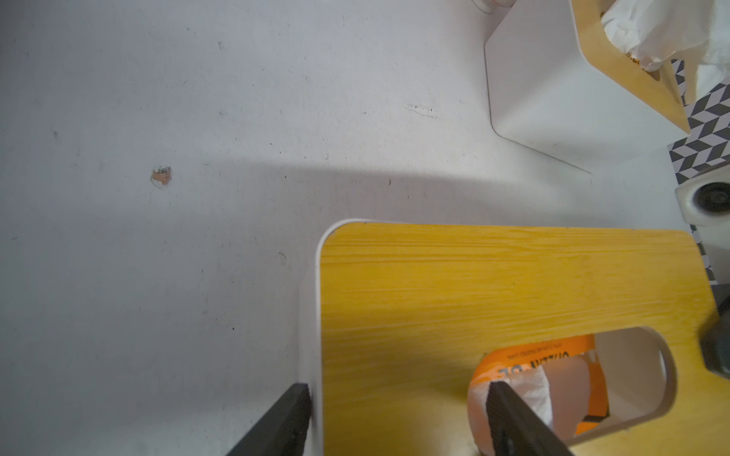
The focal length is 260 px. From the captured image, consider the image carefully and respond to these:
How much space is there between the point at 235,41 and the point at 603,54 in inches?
11.58

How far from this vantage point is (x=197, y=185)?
6.11 inches

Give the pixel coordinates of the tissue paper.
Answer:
[533, 394]

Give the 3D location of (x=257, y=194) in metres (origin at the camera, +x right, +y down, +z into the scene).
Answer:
(-0.086, -0.031, 0.169)

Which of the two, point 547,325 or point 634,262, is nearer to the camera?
point 547,325

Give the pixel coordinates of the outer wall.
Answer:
(310, 315)

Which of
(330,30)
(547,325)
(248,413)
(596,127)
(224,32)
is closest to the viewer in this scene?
(547,325)

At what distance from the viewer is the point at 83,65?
0.471ft

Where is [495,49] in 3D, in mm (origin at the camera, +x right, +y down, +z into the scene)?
(122, -208, 289)

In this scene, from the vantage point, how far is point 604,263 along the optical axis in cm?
14.2

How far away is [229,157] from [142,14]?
0.318ft

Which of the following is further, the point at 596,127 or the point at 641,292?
the point at 596,127

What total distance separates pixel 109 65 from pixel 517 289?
0.252m

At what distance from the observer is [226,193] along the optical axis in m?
0.161

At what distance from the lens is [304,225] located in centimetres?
17.8

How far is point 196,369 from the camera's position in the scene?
13.7cm

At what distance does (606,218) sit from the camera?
0.359m

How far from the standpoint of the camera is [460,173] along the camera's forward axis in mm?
254

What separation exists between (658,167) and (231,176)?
27.15 inches
